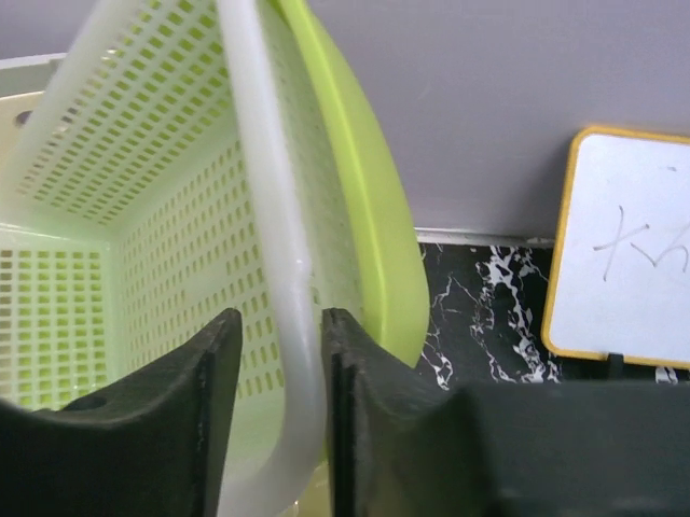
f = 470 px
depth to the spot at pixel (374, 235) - 17.5 cm.
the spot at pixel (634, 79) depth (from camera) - 39.2 cm.
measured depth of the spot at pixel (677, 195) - 45.5 cm.
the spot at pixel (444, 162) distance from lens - 46.5 cm.
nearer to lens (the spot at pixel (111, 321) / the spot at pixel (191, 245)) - The spot at pixel (191, 245).
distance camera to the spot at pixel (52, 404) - 35.4 cm.
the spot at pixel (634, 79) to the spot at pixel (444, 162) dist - 16.1 cm.
